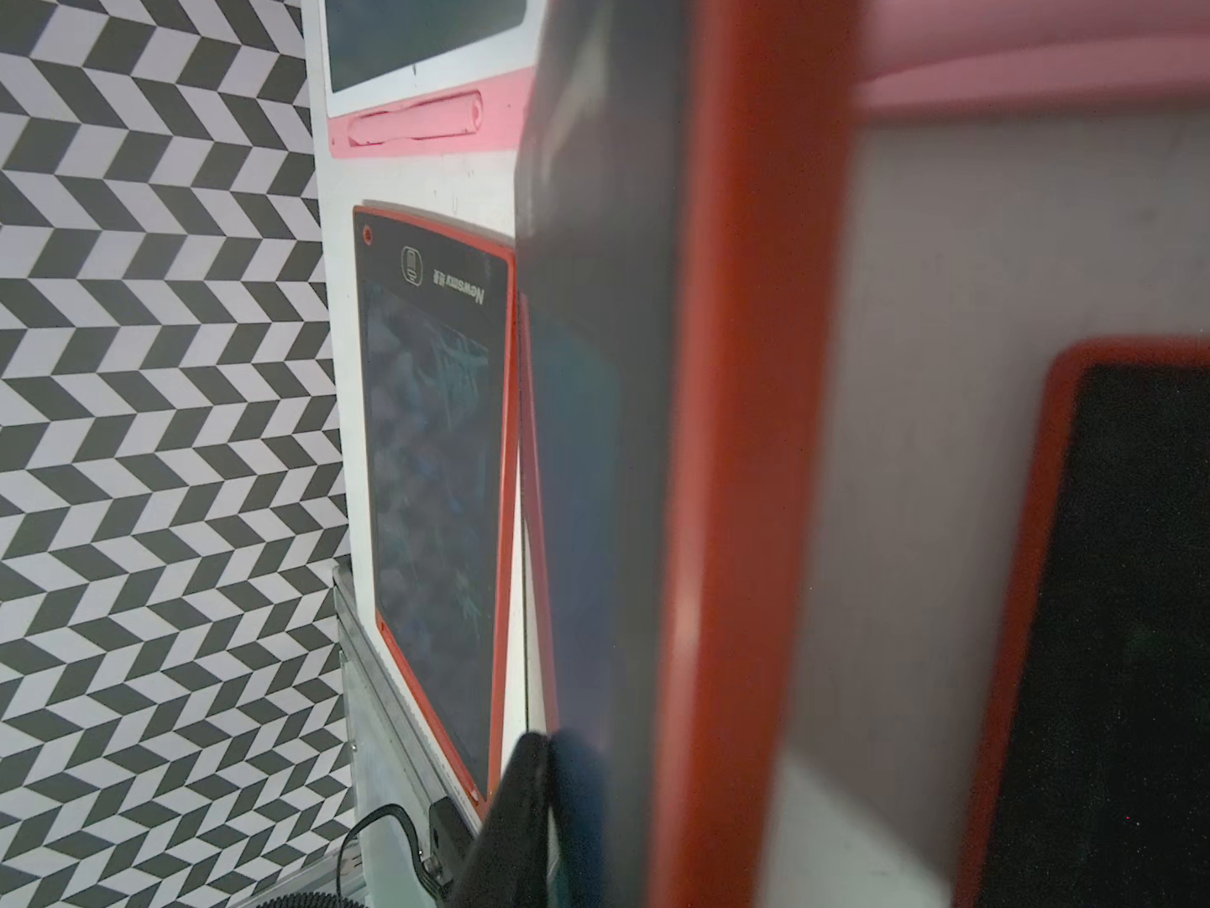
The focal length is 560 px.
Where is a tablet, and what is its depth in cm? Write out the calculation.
Pixel: (432, 274)
Edge pixels: (432, 220), (462, 785)
Apparent span = sqrt((462 - 432)^2 + (785 - 220)^2) = 566 px
Physical span: about 21.3 cm
Distance from the camera = focal length * physical span / apparent span = 560 * 21.3 / 566 = 21.1 cm
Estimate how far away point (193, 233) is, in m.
0.331
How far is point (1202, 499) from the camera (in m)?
0.062
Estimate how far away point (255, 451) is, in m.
0.385
